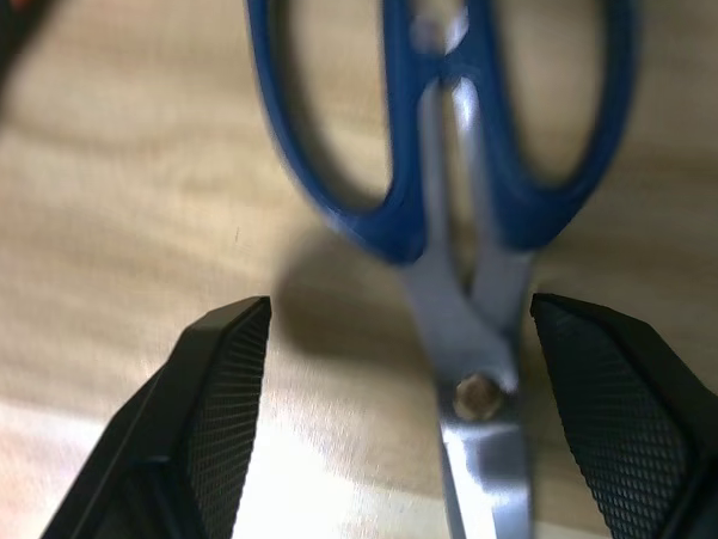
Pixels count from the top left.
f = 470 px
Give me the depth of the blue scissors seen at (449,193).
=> 10.0 centimetres.
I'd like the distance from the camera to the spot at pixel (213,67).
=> 10.8 centimetres.
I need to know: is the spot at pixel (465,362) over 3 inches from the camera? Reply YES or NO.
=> YES.
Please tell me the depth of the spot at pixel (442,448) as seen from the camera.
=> 10.0 centimetres.
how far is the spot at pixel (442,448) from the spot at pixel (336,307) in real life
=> 3.8 centimetres.
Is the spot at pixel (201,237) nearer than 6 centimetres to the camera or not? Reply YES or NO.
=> NO.
